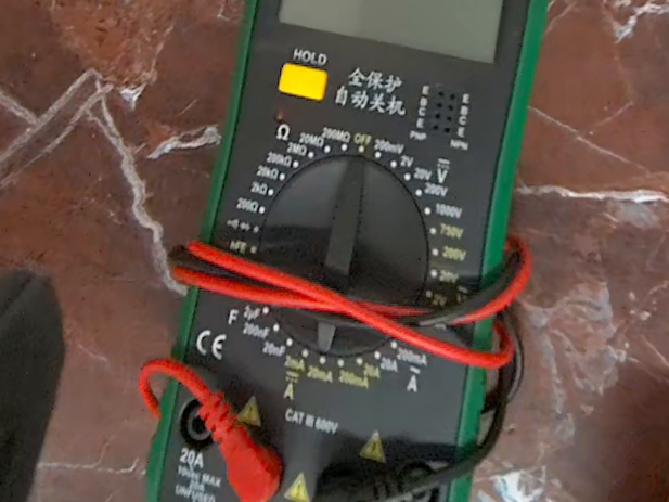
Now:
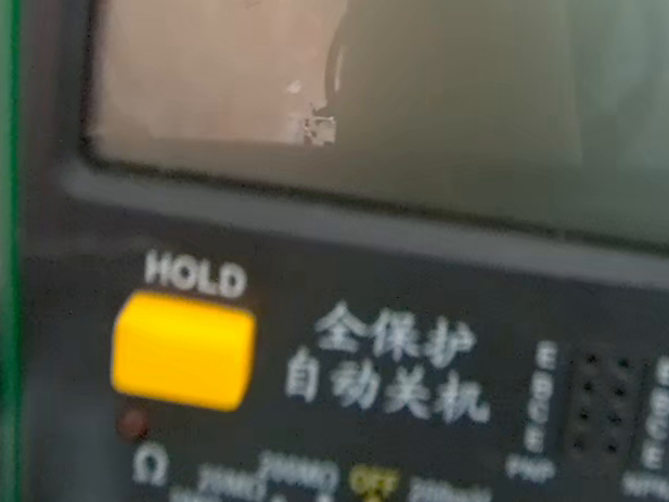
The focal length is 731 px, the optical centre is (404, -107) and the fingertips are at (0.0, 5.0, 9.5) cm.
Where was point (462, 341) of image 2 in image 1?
[397, 83]
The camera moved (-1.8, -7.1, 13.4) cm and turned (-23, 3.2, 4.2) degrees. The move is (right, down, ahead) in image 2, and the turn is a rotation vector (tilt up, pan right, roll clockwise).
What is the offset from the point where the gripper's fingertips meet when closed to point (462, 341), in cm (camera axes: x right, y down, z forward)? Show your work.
In image 1: (397, 83)
Lens distortion: small
Corrected for the turn = (397, 83) rotated by (23, -3.2, -4.2) degrees = (359, -214)
Disparity in y = -214 - 341 = -555 px
Pixels from centre = -214 - (-107) = -107 px
Depth = (focal length * move down - pixels from centre * move ahead) / disparity = (731 * (-7.1) - (-107) * 13.4) / (-555) = (-5190.1 - (-1433.8)) / (-555) = -3756.3 / (-555) = 6.8 cm
Right of the camera ~ 0.5 cm
Down from the camera ~ 3.9 cm
From the fingertips = (right, down, depth) - fingertips = (0.5, 3.9, 6.8) - (0.0, 5.0, 9.5) = (0.5, -1.1, -2.7) cm
If I closed now, would that point be between the fingertips? no
